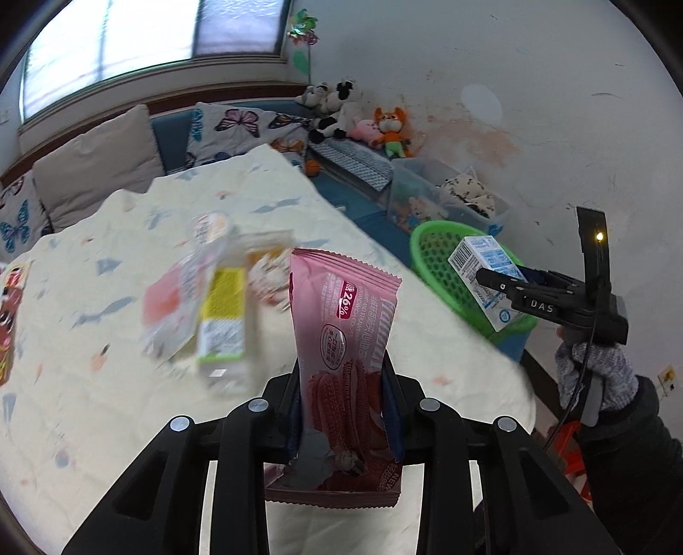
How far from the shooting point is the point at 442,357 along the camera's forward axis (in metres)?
0.275

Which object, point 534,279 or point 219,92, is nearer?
point 534,279

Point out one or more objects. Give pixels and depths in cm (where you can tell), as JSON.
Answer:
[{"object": "yellow label", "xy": [224, 316], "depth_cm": 19.9}, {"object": "pink snack wrapper", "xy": [343, 324], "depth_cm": 9.0}, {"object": "cream quilted table", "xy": [106, 376]}, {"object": "clear plastic bag", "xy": [179, 294]}, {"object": "green basket", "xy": [431, 252], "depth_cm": 51.1}]

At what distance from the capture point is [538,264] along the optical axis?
83.5cm

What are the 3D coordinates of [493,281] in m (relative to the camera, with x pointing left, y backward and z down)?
(-0.154, -0.234, -0.009)

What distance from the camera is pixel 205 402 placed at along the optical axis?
19.6 centimetres

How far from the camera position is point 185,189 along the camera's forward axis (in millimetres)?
405

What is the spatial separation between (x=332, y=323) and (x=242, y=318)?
5.39 inches

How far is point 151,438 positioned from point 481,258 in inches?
14.60

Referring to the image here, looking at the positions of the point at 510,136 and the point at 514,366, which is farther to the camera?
the point at 510,136

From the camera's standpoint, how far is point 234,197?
41.7 cm

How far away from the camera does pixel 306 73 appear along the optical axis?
1218mm

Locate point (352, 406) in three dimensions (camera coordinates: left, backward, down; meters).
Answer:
(-0.004, -0.089, 0.042)

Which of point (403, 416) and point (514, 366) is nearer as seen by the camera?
point (403, 416)

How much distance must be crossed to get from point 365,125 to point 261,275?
116.7 centimetres

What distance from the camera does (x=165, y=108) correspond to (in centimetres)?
89.3

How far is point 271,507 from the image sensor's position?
14.7 centimetres

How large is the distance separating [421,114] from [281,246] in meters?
1.115
